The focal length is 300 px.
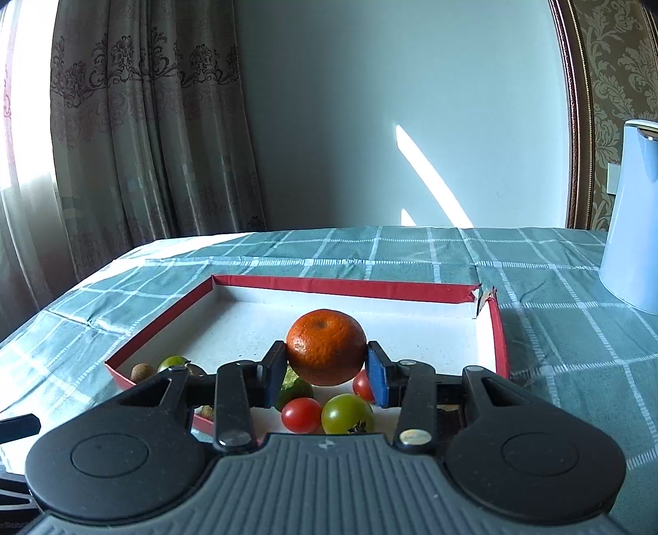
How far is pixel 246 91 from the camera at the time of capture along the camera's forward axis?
1143 millimetres

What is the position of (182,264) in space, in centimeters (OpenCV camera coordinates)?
(-25.6, -1.9, 51.4)

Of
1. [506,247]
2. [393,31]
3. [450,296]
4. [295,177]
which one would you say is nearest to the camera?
[450,296]

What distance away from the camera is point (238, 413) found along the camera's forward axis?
0.065 m

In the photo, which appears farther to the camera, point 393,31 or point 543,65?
point 393,31

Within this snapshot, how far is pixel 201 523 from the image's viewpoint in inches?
1.30

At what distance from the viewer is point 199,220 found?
1035mm

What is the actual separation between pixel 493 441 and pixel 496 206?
1.005 meters

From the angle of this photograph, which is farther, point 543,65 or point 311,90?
point 311,90

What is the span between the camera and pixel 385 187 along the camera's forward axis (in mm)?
1054

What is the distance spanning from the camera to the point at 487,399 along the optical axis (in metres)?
0.065

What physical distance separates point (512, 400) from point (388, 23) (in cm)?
114.4

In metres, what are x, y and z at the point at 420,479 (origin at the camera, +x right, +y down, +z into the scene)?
(0.017, 0.037, 0.044)

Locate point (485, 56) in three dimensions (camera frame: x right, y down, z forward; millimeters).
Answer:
(496, -671, 675)

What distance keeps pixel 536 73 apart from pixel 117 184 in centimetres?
134.5

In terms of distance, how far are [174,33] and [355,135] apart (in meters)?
0.792

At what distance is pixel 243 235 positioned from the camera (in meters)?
0.638

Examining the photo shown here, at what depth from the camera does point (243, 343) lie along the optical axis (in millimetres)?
290

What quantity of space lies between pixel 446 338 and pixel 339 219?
987 mm

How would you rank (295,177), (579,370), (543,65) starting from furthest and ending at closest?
(295,177)
(543,65)
(579,370)

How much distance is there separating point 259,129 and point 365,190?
1.768 ft

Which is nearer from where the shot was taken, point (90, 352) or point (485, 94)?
point (90, 352)

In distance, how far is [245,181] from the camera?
50.43 inches
